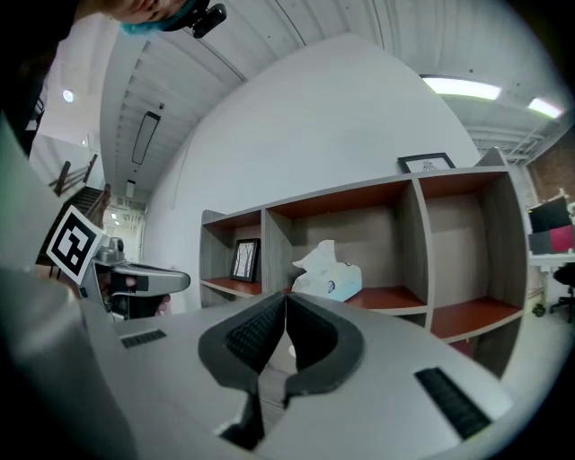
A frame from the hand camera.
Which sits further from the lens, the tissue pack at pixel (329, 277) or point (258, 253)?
Point (258, 253) is farther.
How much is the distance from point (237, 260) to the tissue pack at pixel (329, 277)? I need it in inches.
About 14.6 inches.
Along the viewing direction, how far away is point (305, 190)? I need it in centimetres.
It's roughly 41.6 centimetres from the lens.
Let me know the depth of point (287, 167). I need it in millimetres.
The camera is 466 millimetres from point (287, 167).
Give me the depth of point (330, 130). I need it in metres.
The depth is 0.403 metres.
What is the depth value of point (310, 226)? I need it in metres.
0.387 metres.
